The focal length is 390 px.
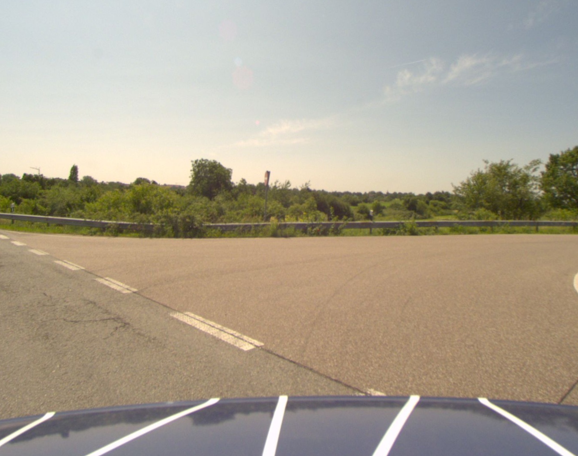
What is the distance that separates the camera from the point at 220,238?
1528cm

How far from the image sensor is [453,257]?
1125 cm

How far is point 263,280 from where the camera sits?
318 inches

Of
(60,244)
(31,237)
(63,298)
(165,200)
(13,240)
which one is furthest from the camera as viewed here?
(165,200)

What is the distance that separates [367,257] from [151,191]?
14.3 m

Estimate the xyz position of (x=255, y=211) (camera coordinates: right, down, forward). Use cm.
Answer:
(-176, -90, 2033)

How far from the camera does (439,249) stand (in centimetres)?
1291

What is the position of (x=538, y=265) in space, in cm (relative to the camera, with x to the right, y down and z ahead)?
(631, 92, 1003)

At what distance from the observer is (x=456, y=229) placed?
19582mm

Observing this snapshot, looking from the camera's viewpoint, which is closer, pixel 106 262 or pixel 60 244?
pixel 106 262

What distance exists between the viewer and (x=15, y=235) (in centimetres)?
1691

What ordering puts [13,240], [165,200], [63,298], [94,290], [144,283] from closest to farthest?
[63,298] < [94,290] < [144,283] < [13,240] < [165,200]

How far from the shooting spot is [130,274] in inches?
338

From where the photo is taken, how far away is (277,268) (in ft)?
30.8

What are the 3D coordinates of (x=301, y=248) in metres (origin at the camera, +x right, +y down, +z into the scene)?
(0.40, 0.64, 12.73)

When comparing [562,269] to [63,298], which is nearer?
[63,298]

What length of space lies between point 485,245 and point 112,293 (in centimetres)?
1244

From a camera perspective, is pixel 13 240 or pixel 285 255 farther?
pixel 13 240

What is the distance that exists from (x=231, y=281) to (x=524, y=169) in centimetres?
2752

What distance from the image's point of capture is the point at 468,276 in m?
8.59

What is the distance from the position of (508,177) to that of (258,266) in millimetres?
26307

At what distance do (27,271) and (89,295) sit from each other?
3337mm

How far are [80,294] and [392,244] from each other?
10.5 m
